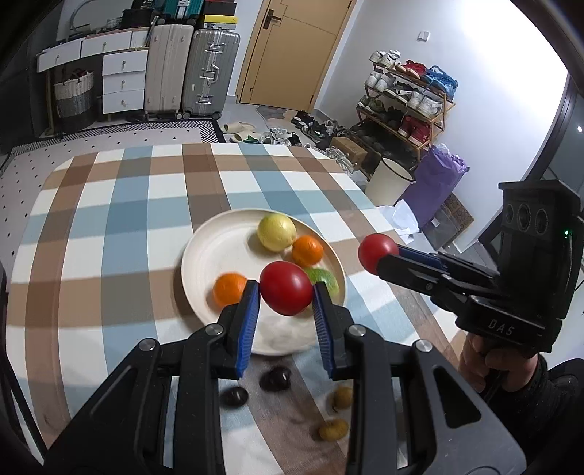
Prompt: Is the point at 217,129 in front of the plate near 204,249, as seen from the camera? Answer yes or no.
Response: No.

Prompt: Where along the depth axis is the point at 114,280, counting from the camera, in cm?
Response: 19.8 centimetres.

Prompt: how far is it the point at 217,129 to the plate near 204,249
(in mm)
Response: 1457 millimetres.

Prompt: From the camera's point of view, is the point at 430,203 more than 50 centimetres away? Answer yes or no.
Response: Yes.

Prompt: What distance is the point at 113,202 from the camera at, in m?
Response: 0.267 metres.

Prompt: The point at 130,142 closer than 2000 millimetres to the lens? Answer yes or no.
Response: Yes.

